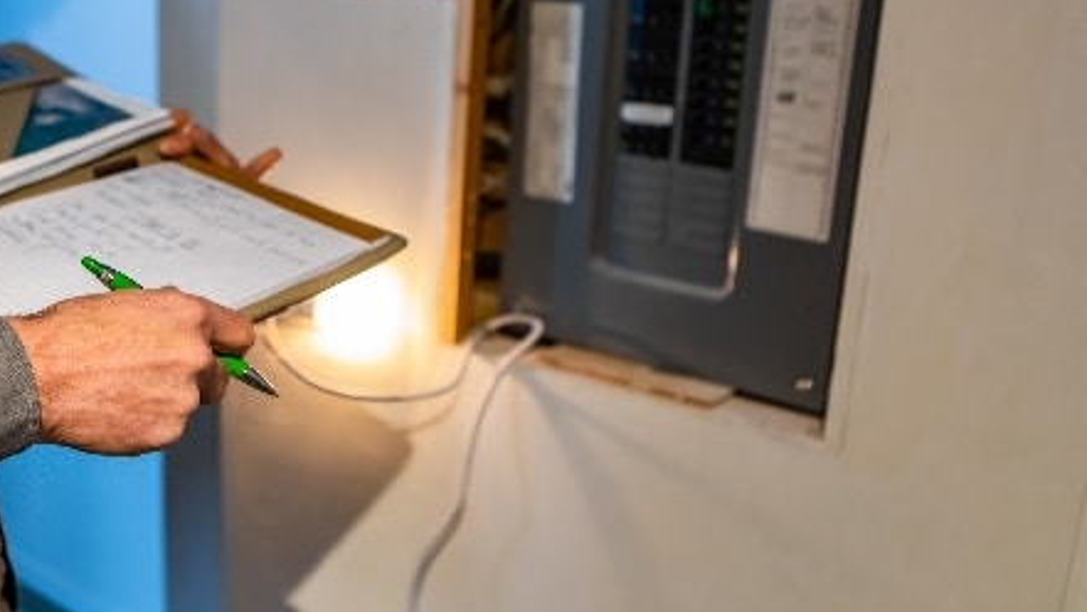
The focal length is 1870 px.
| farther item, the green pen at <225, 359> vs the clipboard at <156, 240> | The clipboard. |
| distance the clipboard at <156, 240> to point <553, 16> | 0.42 m. |
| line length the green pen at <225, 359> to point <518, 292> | 0.54 m. |
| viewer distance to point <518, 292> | 1.53 m. |
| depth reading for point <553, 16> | 1.45 m. |
